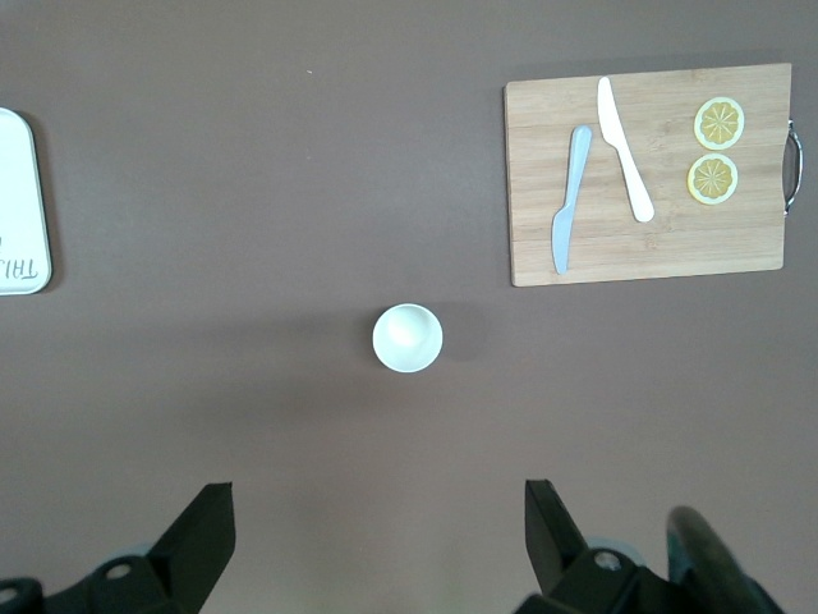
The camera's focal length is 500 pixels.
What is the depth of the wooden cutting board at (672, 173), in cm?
60.2
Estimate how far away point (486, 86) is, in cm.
58.5
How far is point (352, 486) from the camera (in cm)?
65.4
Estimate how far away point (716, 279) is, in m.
0.616
